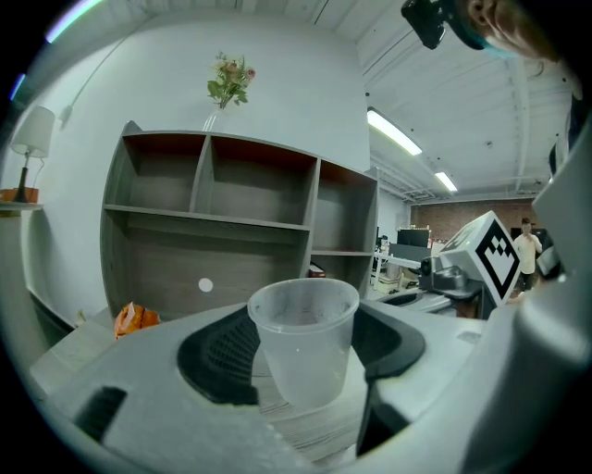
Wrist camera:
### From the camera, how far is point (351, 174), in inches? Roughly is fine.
Approximately 18 in

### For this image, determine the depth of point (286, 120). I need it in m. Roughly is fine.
Approximately 0.46 m

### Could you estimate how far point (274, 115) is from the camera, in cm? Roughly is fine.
Approximately 44 cm

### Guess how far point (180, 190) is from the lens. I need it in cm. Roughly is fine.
Approximately 36 cm

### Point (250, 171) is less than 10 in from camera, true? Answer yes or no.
No

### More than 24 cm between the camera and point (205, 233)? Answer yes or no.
Yes

